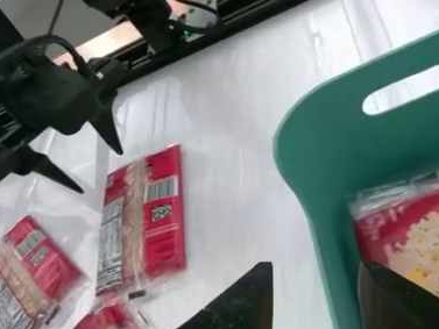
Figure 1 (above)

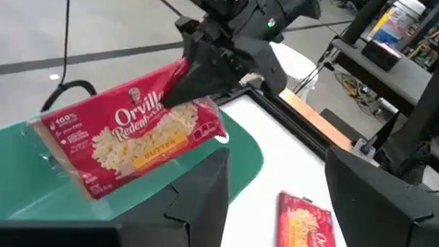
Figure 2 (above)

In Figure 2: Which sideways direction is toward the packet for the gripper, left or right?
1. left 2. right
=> 1
